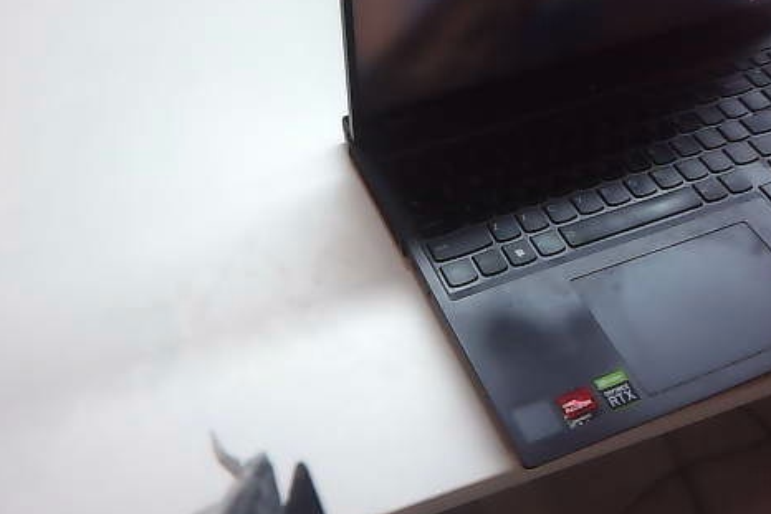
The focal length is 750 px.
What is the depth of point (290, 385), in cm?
40.5
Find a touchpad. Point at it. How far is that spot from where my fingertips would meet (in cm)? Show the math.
Where the fingertips would meet: pixel (278, 491), depth ≈ 9.5 cm
Touchpad: pixel (707, 303), depth ≈ 41.7 cm
Forward = object depth − fingertip depth = 41.7 − 9.5 = 32.2 cm
Right of the fingertips ≈ 20.6 cm
Down from the fingertips ≈ 2.5 cm
Straight-line distance = √(forward² + right² + down²) = √(32.2² + 20.6² + 2.5²) = 38.3 cm
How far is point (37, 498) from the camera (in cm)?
36.8
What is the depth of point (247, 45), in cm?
59.8
